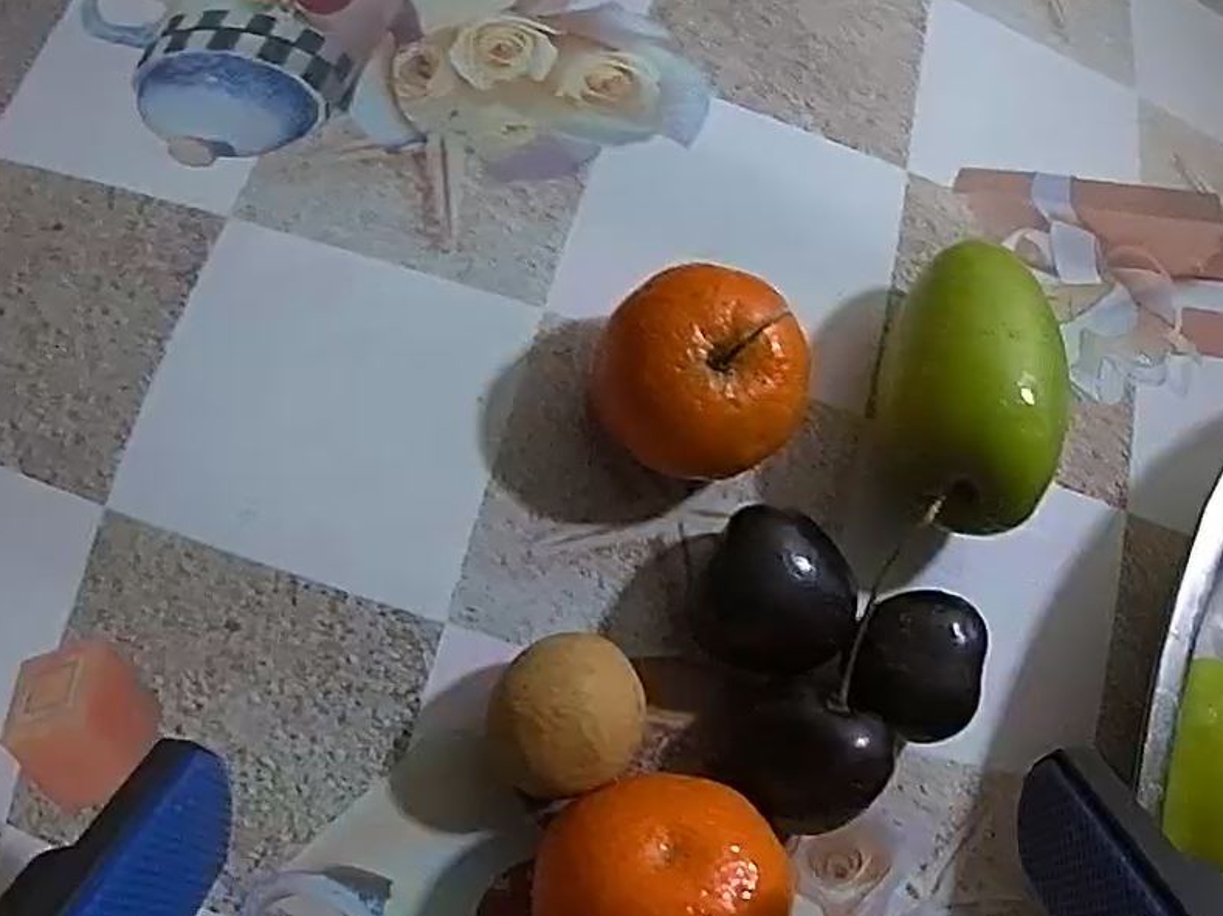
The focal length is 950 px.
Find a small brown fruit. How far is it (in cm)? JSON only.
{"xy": [569, 702], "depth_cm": 13.9}
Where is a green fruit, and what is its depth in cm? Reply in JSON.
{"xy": [974, 346], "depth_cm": 15.5}
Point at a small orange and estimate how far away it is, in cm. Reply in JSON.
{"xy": [656, 878], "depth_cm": 12.6}
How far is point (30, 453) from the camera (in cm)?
15.6
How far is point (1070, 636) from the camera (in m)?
0.181
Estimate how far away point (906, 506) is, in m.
0.182
